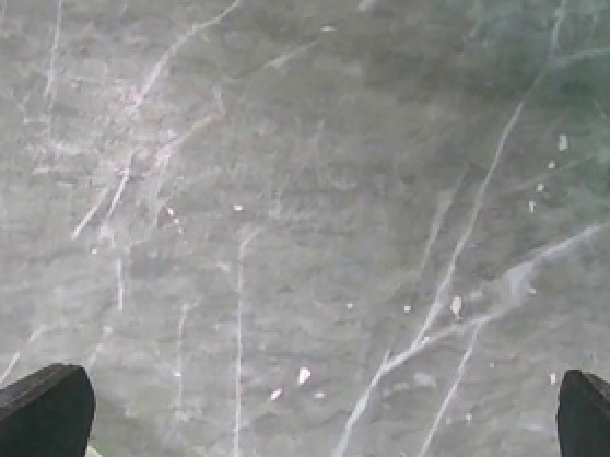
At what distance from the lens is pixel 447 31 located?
1.197ft

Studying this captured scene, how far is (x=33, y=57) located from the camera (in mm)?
359

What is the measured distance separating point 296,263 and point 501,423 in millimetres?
104

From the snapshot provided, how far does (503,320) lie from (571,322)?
0.028 metres

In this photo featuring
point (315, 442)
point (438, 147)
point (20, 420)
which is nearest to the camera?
point (20, 420)

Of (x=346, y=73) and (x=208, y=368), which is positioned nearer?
(x=208, y=368)

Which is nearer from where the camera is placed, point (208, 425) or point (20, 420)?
point (20, 420)

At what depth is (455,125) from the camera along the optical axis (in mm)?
357

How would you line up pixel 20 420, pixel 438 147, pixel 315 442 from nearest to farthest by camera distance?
1. pixel 20 420
2. pixel 315 442
3. pixel 438 147

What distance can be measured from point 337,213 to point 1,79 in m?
0.146

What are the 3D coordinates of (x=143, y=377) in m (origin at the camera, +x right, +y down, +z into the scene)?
(-0.063, 0.058, 0.335)

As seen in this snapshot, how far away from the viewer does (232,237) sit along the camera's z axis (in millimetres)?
346

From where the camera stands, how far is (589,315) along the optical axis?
34.3cm

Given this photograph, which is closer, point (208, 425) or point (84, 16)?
point (208, 425)

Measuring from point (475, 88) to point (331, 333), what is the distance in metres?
0.119

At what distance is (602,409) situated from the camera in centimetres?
12.5

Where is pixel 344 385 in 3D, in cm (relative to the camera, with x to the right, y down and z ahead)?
(1.6, 6.2, 33.6)

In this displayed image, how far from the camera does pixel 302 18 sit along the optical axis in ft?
1.196

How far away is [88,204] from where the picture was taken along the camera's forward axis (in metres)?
0.348

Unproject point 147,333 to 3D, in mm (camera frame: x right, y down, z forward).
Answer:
(-61, 41, 339)

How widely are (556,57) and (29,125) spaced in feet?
0.721

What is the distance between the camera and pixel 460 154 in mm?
355

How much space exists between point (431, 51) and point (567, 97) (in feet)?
0.199
